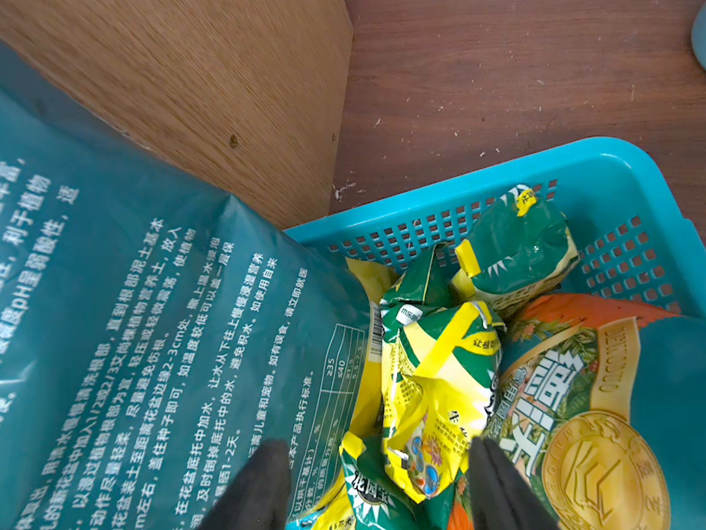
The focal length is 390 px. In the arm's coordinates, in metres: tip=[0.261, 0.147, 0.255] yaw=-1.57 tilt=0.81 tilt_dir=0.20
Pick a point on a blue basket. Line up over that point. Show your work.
Blue basket: pixel (616, 169)
Where the gripper would land: (424, 421)
Offset right in the image: about 0.126 m
Offset up in the image: about 0.140 m
Image right, in the arm's axes = (cos(yaw), sin(yaw)) = (cos(-1.57), sin(-1.57)) = (0.001, -1.000)
Image up, in the arm's axes = (-sin(yaw), cos(yaw)) = (1.000, 0.001)
Move = offset right * image right + offset up * image up = 0.126 * (0.001, -1.000) + 0.140 * (1.000, 0.001) = (0.140, -0.126) m
Goal = tip + move = (0.261, 0.147) + (0.140, -0.126) = (0.401, 0.021) m
Distance to move = sqrt(0.140^2 + (-0.126)^2) = 0.188 m
Lined up before the move (within 0.02 m)? 0.188 >= 0.02, so no
